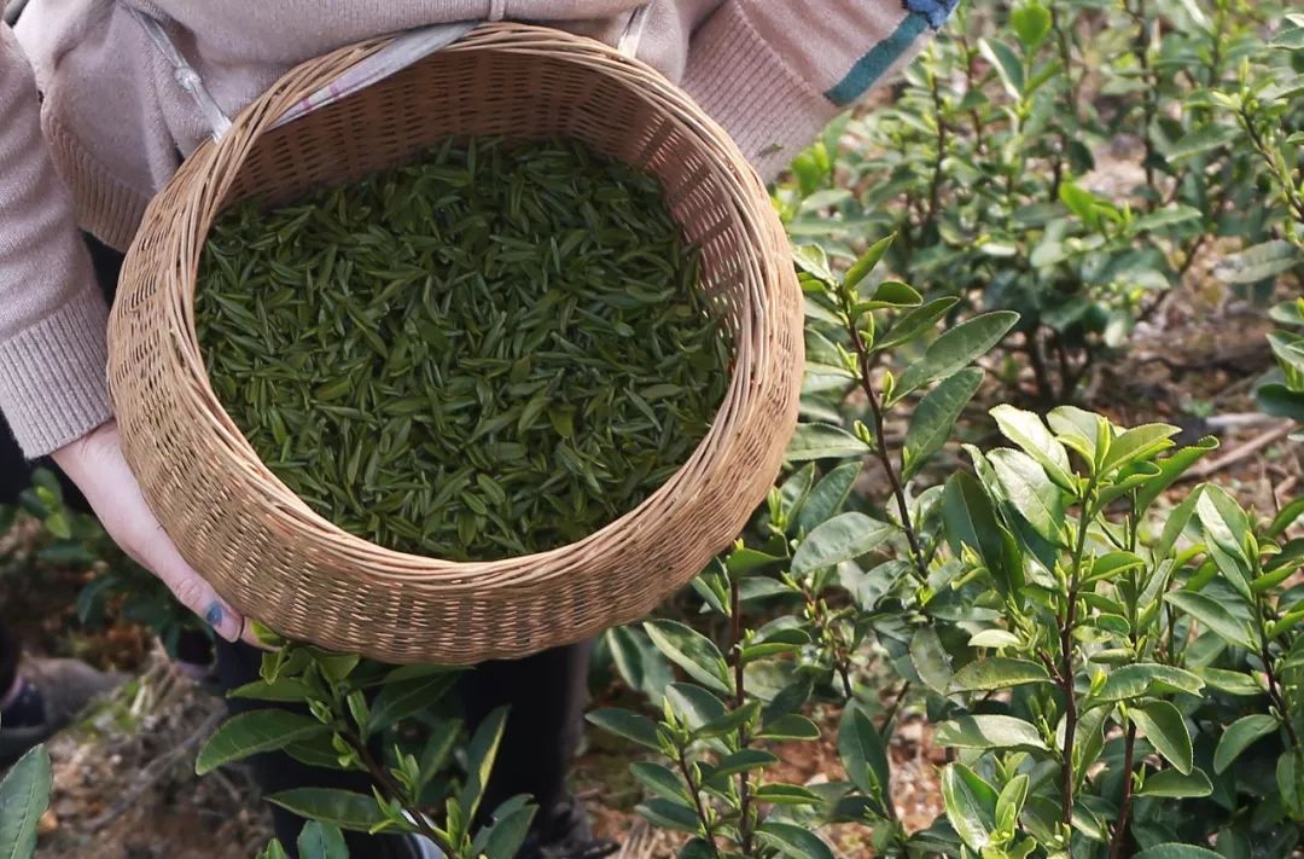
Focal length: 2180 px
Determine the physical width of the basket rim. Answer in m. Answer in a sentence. The span of the basket rim from edge to edge is 0.31 metres.
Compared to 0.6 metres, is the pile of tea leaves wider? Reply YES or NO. NO
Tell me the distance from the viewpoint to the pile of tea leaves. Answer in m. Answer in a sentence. The pile of tea leaves has a depth from the camera of 1.32 metres.
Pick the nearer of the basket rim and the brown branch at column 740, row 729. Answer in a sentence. For the basket rim versus the brown branch at column 740, row 729, closer to the camera is the basket rim.
